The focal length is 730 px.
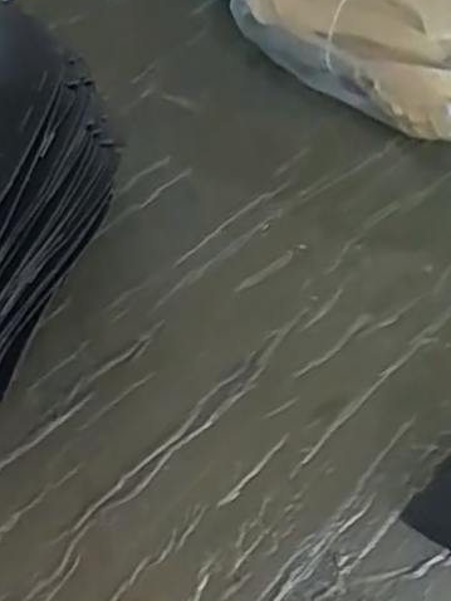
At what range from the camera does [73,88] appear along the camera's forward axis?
0.447m

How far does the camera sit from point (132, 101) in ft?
2.000

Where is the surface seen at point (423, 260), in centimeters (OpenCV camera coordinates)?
(13.2, -2.6, 50.1)

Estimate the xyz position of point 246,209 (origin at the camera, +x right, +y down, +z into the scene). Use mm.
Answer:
(15, -65, 536)

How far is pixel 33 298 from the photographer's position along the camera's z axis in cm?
43.6

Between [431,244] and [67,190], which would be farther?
[431,244]

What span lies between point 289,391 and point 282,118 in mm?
266

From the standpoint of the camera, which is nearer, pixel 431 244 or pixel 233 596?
pixel 233 596

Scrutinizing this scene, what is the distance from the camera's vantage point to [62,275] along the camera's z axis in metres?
0.464

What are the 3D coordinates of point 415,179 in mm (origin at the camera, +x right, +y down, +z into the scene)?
(137, -87, 549)

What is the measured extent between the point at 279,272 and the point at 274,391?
94 millimetres

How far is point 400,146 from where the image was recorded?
57.0 cm

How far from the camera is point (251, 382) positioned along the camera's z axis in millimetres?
444

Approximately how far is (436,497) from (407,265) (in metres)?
0.168

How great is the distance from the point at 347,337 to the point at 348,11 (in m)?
0.267

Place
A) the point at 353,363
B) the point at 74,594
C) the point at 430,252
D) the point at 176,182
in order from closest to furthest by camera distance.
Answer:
the point at 74,594 < the point at 353,363 < the point at 430,252 < the point at 176,182

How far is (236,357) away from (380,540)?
137mm

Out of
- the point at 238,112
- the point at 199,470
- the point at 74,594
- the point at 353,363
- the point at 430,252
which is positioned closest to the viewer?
the point at 74,594

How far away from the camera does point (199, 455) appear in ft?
1.364

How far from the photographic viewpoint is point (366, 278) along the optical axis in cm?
49.6

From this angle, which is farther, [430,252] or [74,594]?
[430,252]

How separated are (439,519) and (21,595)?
221 millimetres

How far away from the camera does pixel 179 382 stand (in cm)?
44.6
